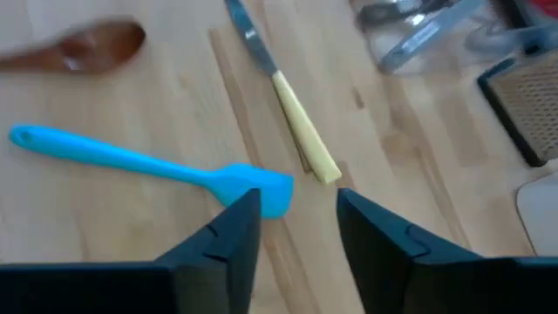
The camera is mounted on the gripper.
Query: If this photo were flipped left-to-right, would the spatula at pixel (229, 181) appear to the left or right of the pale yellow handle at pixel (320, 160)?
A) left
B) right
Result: B
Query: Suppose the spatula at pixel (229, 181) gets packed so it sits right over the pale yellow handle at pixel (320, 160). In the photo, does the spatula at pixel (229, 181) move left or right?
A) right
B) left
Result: A
